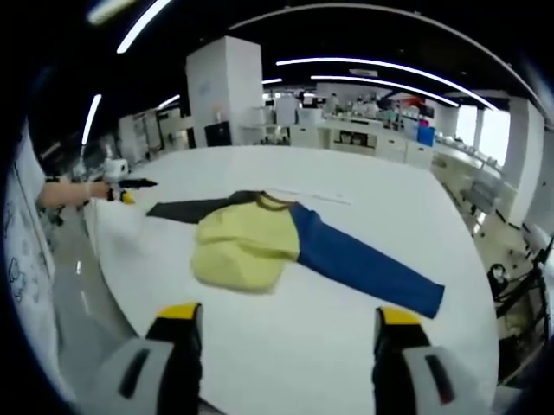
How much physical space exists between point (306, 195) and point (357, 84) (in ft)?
21.701

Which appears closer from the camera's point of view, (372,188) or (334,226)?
(334,226)

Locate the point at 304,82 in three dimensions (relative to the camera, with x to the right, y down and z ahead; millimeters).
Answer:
(639, -4891, 4916)

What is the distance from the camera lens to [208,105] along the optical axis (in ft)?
7.797

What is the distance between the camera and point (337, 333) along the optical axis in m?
0.233

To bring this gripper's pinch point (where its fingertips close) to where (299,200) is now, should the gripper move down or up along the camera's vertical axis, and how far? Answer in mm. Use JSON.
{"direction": "up", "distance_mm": 125}

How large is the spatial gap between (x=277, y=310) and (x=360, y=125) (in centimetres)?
310.6

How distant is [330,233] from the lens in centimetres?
41.4

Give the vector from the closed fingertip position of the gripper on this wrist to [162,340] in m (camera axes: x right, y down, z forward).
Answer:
(-0.070, 0.000, -0.070)

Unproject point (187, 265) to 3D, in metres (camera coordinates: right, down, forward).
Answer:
(-0.218, 0.095, 0.354)

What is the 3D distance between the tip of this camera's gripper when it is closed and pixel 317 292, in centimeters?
18.8

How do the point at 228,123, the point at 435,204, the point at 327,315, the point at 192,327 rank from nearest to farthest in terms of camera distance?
1. the point at 192,327
2. the point at 327,315
3. the point at 435,204
4. the point at 228,123

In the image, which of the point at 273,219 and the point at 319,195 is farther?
the point at 319,195

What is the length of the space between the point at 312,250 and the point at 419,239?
0.288 meters

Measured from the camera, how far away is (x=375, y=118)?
4.658m

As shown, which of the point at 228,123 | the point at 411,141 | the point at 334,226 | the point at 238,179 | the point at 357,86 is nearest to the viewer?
the point at 334,226

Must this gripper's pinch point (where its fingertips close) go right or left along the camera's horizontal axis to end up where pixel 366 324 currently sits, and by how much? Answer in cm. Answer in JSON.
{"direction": "right", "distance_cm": 11.7}

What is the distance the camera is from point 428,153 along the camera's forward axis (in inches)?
65.05

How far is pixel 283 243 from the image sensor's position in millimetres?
382

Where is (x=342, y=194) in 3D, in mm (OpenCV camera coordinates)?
(184, -91, 569)

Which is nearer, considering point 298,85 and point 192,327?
point 192,327

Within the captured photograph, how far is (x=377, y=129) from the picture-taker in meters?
2.347

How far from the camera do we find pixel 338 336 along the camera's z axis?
227 mm

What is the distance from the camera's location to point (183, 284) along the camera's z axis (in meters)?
0.313

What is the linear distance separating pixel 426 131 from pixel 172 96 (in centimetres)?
648.3

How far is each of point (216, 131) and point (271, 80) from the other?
4453mm

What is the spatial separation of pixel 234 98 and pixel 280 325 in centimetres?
308.8
